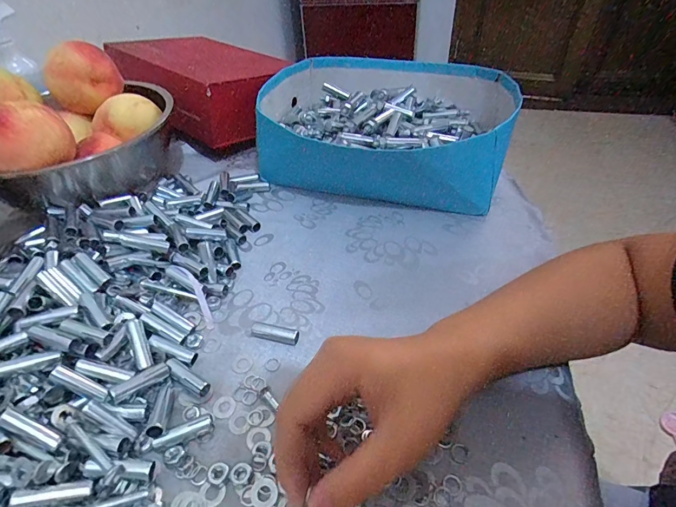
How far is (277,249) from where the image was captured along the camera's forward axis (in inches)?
15.95

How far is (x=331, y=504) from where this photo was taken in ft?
0.599

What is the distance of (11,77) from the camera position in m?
0.422

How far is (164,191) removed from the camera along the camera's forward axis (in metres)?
0.441

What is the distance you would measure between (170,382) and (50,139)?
0.865ft

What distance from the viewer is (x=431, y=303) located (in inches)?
13.55

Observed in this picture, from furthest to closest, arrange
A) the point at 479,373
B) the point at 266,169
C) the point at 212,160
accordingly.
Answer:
the point at 212,160, the point at 266,169, the point at 479,373

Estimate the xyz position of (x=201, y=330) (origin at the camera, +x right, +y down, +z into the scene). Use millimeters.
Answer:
(-116, 65, 330)

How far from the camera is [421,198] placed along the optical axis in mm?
439

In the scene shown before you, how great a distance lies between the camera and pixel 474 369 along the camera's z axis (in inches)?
8.83

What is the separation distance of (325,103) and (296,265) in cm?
26.6

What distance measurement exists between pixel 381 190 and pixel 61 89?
393mm

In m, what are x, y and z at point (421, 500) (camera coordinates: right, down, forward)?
(0.051, 0.149, 0.234)

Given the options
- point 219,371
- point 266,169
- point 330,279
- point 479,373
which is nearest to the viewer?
point 479,373

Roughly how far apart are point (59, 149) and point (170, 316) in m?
0.208

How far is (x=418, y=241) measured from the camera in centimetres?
40.5

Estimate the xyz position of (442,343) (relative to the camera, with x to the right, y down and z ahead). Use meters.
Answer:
(0.061, 0.052, 0.226)

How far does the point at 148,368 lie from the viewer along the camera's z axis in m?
0.289

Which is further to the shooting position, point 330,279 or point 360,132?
point 360,132

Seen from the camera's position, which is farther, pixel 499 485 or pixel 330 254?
pixel 330 254

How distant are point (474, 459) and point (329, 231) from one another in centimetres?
25.4

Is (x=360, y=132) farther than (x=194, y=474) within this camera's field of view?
Yes

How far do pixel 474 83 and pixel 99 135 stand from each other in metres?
0.467
